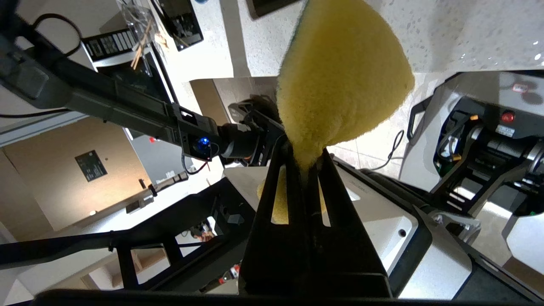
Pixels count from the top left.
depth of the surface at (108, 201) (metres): 3.15
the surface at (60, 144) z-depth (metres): 2.84
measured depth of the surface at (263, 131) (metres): 0.69
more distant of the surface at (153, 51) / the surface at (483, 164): surface at (153, 51)
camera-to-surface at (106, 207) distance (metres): 3.15
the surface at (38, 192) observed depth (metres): 2.82
